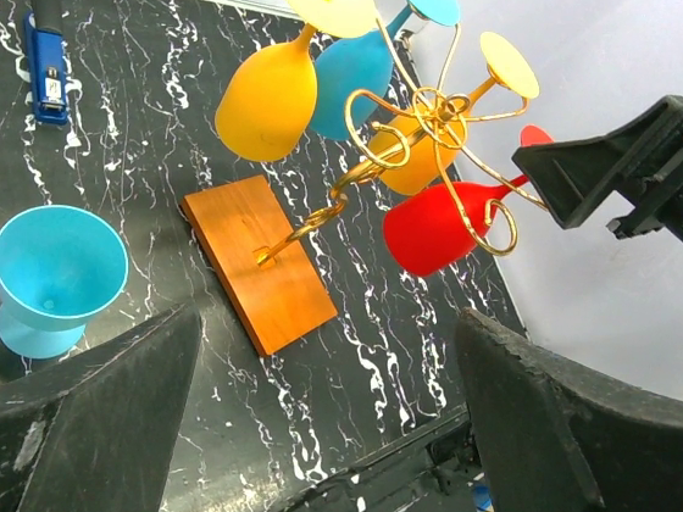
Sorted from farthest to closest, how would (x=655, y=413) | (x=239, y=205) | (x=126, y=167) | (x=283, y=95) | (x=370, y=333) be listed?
1. (x=370, y=333)
2. (x=239, y=205)
3. (x=126, y=167)
4. (x=283, y=95)
5. (x=655, y=413)

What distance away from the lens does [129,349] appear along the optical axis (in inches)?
3.99

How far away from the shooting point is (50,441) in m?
0.071

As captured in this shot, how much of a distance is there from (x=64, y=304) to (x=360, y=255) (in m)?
0.408

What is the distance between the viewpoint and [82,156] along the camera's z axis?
0.521 m

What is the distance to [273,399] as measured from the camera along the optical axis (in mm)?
550

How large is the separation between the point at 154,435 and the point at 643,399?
0.101 meters

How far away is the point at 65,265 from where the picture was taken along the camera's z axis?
0.383 m

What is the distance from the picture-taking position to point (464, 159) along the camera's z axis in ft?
3.207

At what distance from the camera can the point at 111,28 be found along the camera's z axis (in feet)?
1.977

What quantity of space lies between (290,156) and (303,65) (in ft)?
1.069

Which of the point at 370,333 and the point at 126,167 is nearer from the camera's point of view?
the point at 126,167

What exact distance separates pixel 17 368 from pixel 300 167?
43.5 cm

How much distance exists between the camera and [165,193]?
0.564 m

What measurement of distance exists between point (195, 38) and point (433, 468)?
2.261 feet

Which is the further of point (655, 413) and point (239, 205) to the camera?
point (239, 205)

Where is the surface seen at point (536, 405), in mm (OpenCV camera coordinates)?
(36, 28, 90)

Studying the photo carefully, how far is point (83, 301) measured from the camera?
0.389 m

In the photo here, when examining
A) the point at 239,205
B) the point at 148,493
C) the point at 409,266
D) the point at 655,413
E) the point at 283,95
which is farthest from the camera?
the point at 239,205

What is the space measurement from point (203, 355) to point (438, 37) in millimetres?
832

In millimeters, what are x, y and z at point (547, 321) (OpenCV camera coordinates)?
(380, 121, 890)

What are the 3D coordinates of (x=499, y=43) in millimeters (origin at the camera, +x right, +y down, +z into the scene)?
(145, -195, 436)
